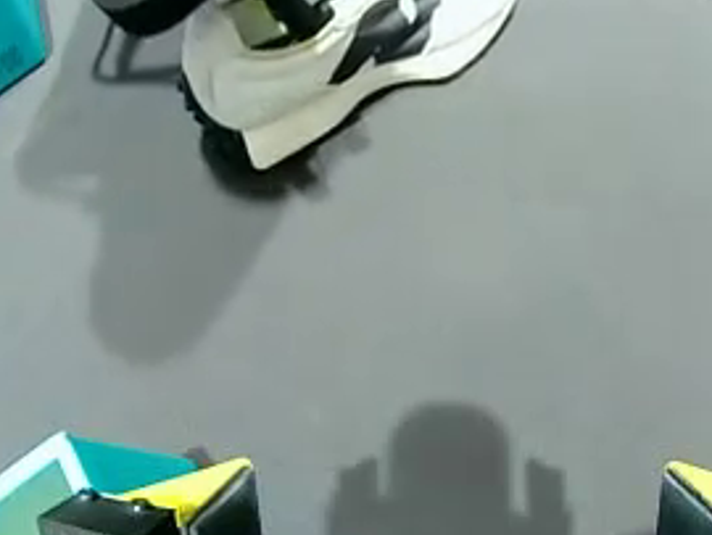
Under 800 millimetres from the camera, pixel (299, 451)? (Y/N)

Y

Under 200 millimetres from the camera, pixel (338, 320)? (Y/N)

N

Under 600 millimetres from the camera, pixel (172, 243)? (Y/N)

Y

